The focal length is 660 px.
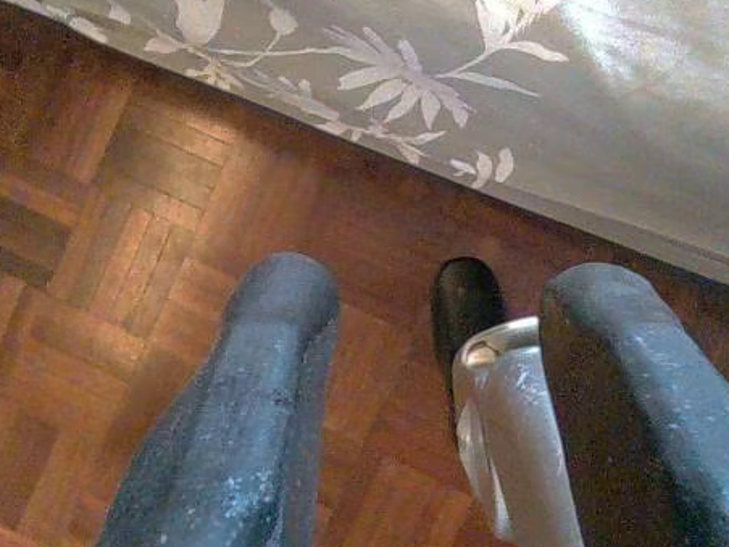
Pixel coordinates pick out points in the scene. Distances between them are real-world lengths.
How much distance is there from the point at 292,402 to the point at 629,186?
0.961 feet

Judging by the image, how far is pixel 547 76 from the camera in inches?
10.45

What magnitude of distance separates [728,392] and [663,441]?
0.010m

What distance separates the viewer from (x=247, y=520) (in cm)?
5.6

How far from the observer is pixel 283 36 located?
33.0cm

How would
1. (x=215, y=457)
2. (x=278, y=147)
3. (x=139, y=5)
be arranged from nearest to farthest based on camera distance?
(x=215, y=457) < (x=139, y=5) < (x=278, y=147)

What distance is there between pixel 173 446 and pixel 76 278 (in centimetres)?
71.2

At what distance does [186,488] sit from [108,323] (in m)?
0.703

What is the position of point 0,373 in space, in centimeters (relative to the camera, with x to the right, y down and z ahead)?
(-40.2, 11.0, 72.5)

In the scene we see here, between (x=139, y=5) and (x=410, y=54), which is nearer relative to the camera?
(x=410, y=54)

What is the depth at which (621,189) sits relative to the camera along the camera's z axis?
326 mm

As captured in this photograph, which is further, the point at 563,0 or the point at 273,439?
the point at 563,0

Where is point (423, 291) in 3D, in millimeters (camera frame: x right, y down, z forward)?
(60, 19, 669)

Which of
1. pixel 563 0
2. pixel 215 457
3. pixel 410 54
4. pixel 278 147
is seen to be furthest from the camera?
pixel 278 147

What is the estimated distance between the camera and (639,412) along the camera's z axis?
6.7 centimetres

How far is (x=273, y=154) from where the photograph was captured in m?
0.676

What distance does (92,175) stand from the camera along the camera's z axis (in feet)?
2.301

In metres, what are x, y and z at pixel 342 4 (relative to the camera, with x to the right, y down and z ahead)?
(-0.010, -0.119, 0.282)

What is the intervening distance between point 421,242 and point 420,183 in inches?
2.42

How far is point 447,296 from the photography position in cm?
64.3

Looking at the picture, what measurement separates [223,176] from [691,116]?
0.521 meters

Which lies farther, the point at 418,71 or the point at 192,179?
the point at 192,179

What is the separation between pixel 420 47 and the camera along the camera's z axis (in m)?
0.290
